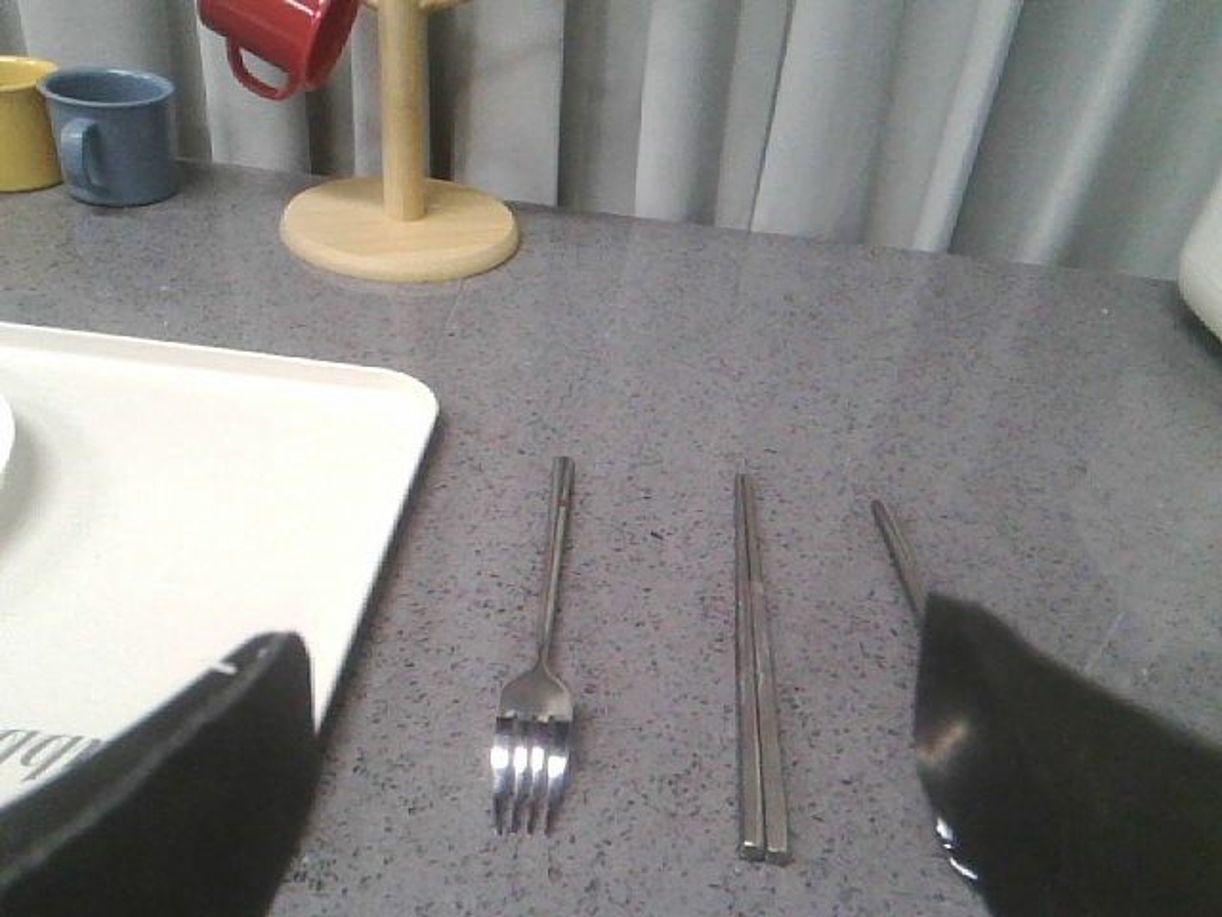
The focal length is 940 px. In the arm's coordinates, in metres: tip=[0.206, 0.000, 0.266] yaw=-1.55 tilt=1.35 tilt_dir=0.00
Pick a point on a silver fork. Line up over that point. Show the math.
Silver fork: at (543, 652)
Where the gripper would land: below the image
Offset right in the image ≈ -0.017 m
Offset up in the image ≈ 0.153 m
Image right, in the arm's axes = (cos(yaw), sin(yaw)) = (cos(-1.55), sin(-1.55)) = (0.021, -1.000)
Image up, in the arm's axes = (-sin(yaw), cos(yaw)) = (1.000, 0.021)
Move = offset right × image right + offset up × image up = -0.017 × (0.021, -1.000) + 0.153 × (1.000, 0.021) = (0.153, 0.020) m
Target = tip + move = (0.206, 0.000) + (0.153, 0.020) = (0.359, 0.020) m
Length of the move = √(0.153² + 0.020²) = 0.154 m
Lined up before moving (within 0.02 m)? 0.154 ≥ 0.02, so no
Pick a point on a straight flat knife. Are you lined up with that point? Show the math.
Straight flat knife: at (755, 671)
Where the gripper would land: below the image
Offset right in the image ≈ 0.058 m
Offset up in the image ≈ 0.155 m
Image right, in the arm's axes = (cos(yaw), sin(yaw)) = (cos(-1.55), sin(-1.55)) = (0.021, -1.000)
Image up, in the arm's axes = (-sin(yaw), cos(yaw)) = (1.000, 0.021)
Move = offset right × image right + offset up × image up = 0.058 × (0.021, -1.000) + 0.155 × (1.000, 0.021) = (0.156, -0.055) m
Target = tip + move = (0.206, 0.000) + (0.156, -0.055) = (0.362, -0.055) m
Length of the move = √(0.156² + (-0.055)²) = 0.165 m
Lined up (within 0.02 m)? 0.165 ≥ 0.02, so no
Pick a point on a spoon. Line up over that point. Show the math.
Spoon: at (900, 549)
Where the gripper would land: below the image
Offset right in the image ≈ 0.130 m
Offset up in the image ≈ 0.228 m
Image right, in the arm's axes = (cos(yaw), sin(yaw)) = (cos(-1.55), sin(-1.55)) = (0.021, -1.000)
Image up, in the arm's axes = (-sin(yaw), cos(yaw)) = (1.000, 0.021)
Move = offset right × image right + offset up × image up = 0.130 × (0.021, -1.000) + 0.228 × (1.000, 0.021) = (0.231, -0.125) m
Target = tip + move = (0.206, 0.000) + (0.231, -0.125) = (0.437, -0.125) m
Length of the move = √(0.231² + (-0.125)²) = 0.263 m
Lined up before moving (within 0.02 m)? 0.263 ≥ 0.02, so no
